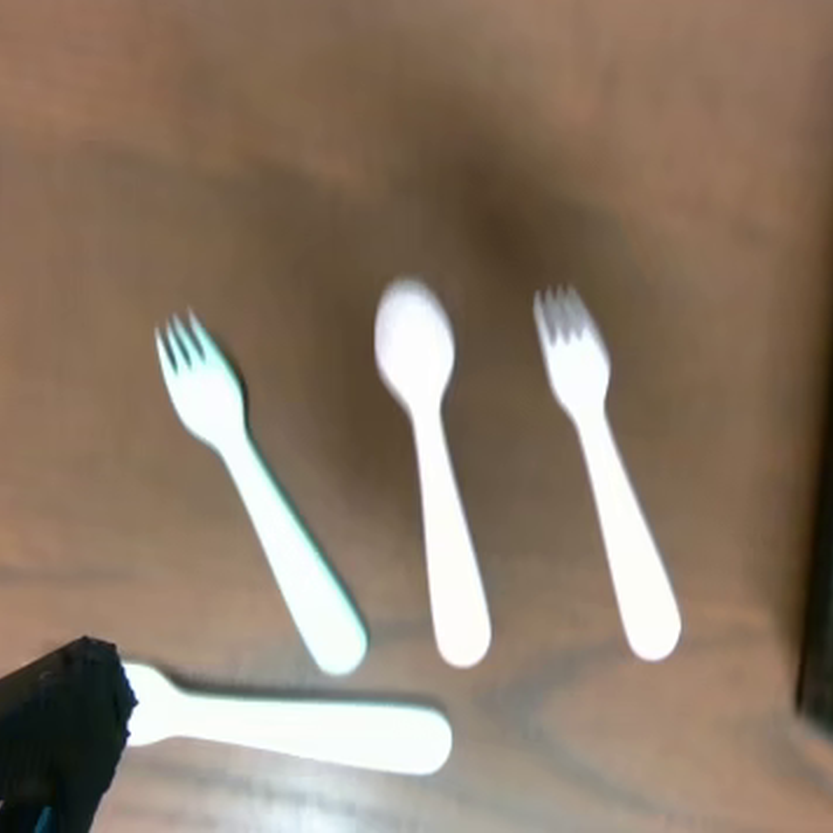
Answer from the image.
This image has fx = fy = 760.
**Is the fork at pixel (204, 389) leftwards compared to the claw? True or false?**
True

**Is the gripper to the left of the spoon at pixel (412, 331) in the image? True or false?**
False

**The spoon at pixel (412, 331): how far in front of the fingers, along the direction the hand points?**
About 236 millimetres

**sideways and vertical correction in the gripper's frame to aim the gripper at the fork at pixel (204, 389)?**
Left 109 millimetres and down 55 millimetres

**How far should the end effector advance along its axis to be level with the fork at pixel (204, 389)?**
About 211 millimetres

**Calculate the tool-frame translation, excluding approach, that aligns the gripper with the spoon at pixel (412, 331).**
Left 26 millimetres and down 39 millimetres

